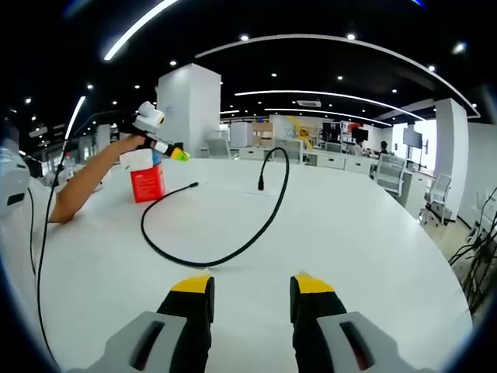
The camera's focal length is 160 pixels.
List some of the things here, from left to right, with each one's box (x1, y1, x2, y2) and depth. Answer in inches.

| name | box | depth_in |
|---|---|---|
| red box | [130, 163, 165, 203] | 15.1 |
| white office chair | [206, 138, 231, 159] | 100.8 |
| white office chair | [273, 138, 304, 164] | 83.6 |
| white desk | [304, 149, 378, 175] | 82.1 |
| computer monitor | [322, 122, 341, 142] | 160.3 |
| white office chair | [325, 142, 342, 153] | 142.6 |
| computer monitor | [352, 128, 369, 141] | 163.6 |

